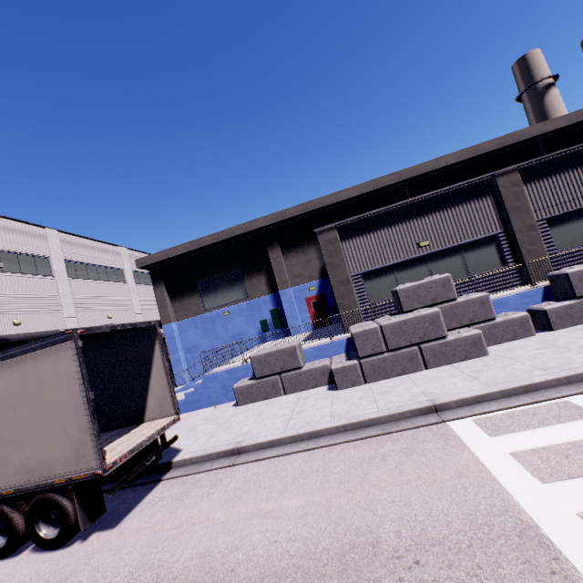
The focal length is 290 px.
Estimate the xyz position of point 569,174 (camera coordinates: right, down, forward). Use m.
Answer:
(11.76, -4.95, 12.32)

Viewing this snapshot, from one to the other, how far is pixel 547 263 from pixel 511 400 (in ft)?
29.3

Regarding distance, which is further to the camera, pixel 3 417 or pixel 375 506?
pixel 3 417

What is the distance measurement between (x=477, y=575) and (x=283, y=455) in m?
4.50

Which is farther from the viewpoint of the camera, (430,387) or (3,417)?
(430,387)

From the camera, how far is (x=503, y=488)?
411 centimetres

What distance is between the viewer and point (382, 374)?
970cm

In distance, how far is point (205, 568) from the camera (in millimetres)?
4172

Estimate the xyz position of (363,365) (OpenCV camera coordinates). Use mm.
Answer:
(2407, 2499, 9812)

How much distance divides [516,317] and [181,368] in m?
21.7

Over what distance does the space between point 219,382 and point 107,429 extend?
4.76m

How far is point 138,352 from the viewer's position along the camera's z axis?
8.43 meters

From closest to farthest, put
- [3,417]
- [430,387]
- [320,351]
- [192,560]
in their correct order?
[192,560] < [3,417] < [430,387] < [320,351]

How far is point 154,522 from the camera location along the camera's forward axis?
5680mm

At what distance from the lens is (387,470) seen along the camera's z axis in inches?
207

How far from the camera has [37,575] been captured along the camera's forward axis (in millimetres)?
5070

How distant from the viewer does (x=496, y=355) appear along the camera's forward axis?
8.96 m

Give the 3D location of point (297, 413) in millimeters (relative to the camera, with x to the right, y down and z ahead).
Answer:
(179, 3683, 8828)

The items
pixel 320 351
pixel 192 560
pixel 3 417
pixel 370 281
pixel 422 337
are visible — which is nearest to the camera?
pixel 192 560

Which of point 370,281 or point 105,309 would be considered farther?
point 105,309

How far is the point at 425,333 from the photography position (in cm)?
953

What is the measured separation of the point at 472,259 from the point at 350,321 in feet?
19.8

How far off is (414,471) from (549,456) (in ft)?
6.56
